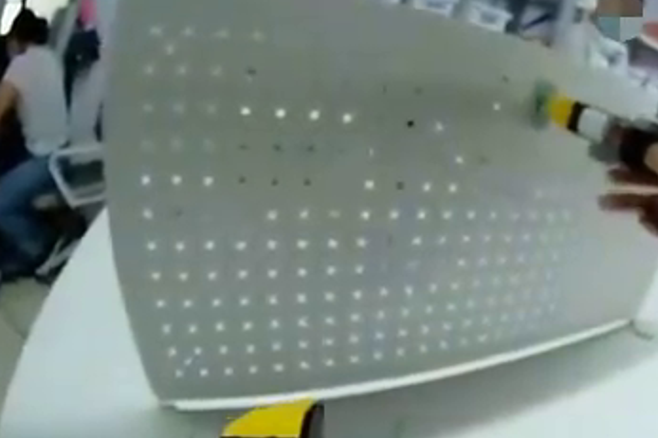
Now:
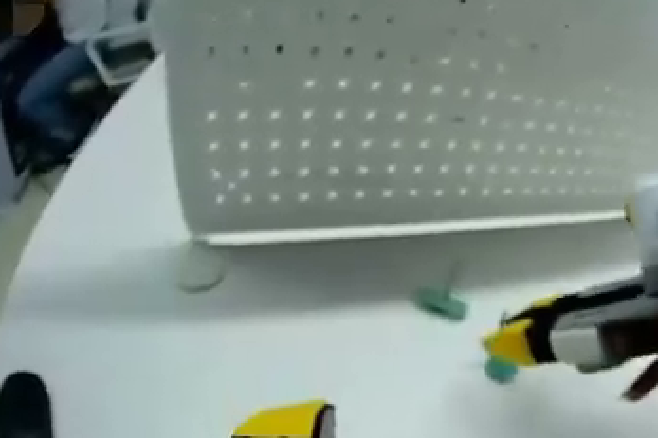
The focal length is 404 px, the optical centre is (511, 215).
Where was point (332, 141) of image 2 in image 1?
[272, 299]
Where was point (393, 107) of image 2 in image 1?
[327, 263]
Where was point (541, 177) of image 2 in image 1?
[478, 311]
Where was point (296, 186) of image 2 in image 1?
[244, 340]
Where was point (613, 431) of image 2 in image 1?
out of view
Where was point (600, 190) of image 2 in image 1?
[542, 311]
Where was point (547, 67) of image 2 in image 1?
[471, 208]
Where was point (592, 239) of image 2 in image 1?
[540, 360]
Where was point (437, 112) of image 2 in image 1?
[368, 264]
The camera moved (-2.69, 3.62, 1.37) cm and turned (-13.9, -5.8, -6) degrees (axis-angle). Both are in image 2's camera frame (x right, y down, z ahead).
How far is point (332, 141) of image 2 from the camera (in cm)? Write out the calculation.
In image 1: (272, 299)
Lens distortion: too large to triangulate
Depth ≈ 29.9 cm
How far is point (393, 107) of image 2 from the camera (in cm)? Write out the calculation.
In image 1: (327, 263)
Lens distortion: too large to triangulate
Depth ≈ 30.7 cm
